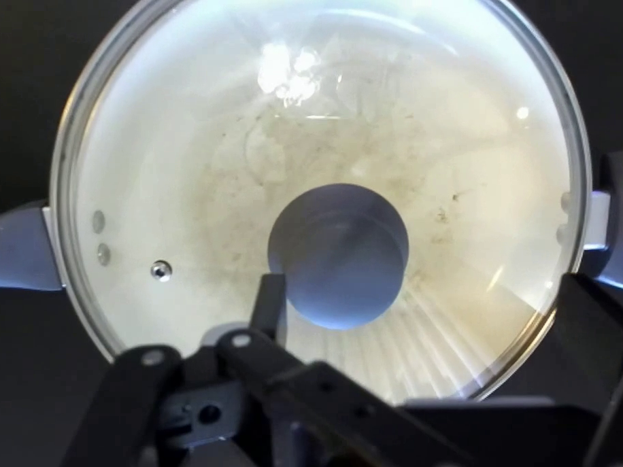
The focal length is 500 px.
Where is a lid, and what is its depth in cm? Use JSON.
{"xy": [334, 143], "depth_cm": 32.1}
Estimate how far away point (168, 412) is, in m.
0.102
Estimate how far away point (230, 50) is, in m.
0.265
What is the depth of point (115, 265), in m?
0.281
